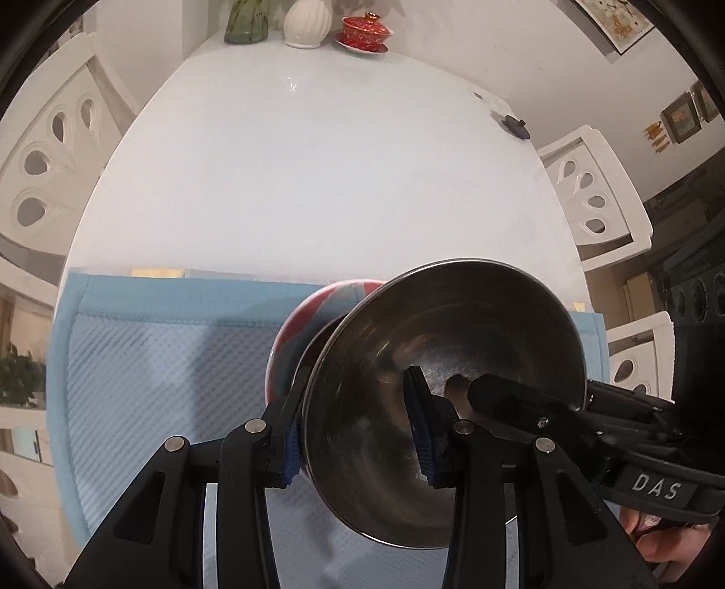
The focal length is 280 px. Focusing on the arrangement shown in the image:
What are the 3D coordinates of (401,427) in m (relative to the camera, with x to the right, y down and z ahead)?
(0.021, 0.064, 0.133)

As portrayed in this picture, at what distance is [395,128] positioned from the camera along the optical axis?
0.306 meters

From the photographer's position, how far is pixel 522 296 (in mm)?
115

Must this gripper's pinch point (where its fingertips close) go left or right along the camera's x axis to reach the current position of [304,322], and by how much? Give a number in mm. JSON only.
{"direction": "left", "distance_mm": 28}

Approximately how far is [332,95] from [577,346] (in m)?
0.388

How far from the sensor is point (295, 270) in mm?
213

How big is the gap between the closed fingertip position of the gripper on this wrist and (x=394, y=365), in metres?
0.018

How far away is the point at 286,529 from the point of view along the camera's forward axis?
149mm

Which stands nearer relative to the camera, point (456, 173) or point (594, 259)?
point (456, 173)

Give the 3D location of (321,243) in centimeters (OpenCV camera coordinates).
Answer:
(-3.2, -5.0, 22.7)

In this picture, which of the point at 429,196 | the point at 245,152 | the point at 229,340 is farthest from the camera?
the point at 429,196

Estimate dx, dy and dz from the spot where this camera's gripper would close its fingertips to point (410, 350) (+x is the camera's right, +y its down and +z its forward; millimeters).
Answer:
(25, -12, 2)

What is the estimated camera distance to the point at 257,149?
23.8cm

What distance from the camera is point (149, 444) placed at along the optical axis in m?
0.138

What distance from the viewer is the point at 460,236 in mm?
277

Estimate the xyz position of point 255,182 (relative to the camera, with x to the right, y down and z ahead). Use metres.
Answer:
(-0.097, -0.111, 0.226)

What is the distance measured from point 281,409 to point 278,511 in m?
0.134

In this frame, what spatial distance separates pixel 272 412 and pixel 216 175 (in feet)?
0.755

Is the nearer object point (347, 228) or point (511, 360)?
point (511, 360)

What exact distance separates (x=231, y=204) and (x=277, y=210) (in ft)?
0.137

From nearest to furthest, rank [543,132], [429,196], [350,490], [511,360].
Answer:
[350,490]
[511,360]
[429,196]
[543,132]

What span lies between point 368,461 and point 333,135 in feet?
1.011

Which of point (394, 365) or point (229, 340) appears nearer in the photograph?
point (394, 365)

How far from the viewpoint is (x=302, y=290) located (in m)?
0.199

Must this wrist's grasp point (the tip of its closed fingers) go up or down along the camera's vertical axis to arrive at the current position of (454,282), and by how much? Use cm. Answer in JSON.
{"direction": "up", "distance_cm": 4.4}

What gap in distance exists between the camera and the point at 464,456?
68mm

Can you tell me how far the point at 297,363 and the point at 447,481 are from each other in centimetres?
9.3
